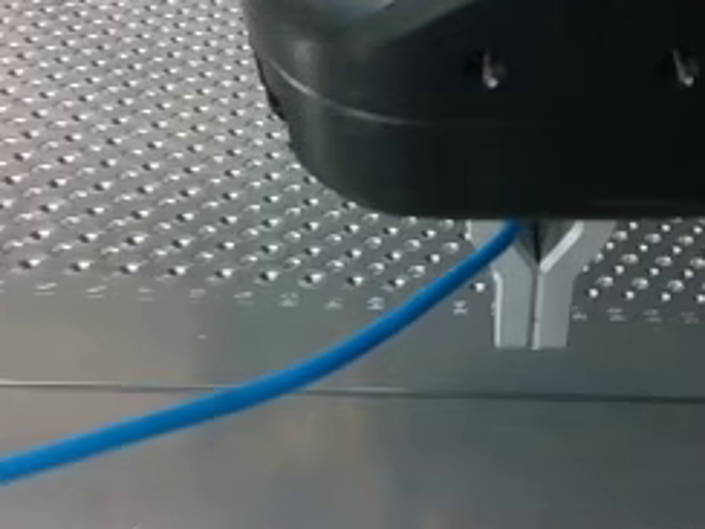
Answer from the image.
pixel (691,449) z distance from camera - 357mm
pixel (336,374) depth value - 370mm
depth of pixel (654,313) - 423mm
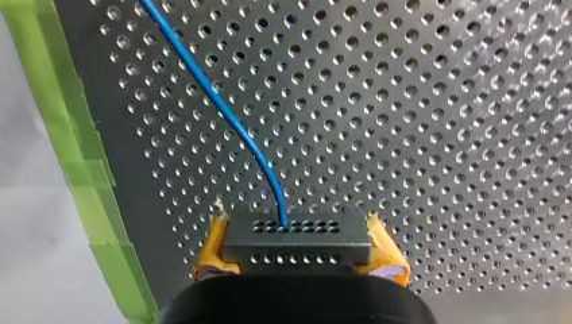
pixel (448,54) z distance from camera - 283mm
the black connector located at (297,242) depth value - 115mm
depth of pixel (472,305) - 410mm
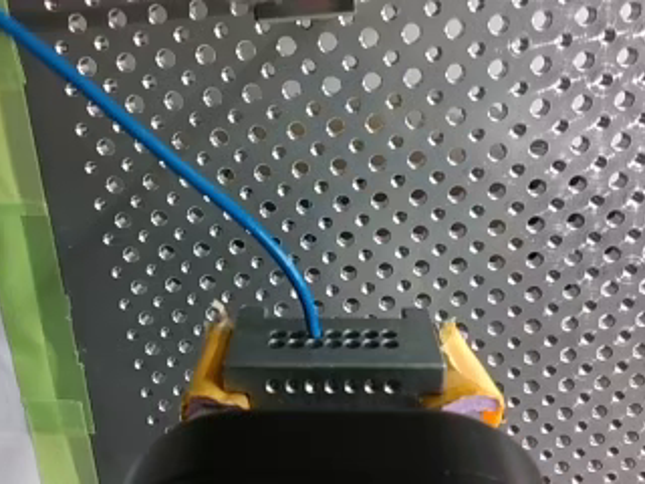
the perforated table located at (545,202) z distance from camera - 317mm
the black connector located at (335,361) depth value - 113mm
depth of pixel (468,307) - 340mm
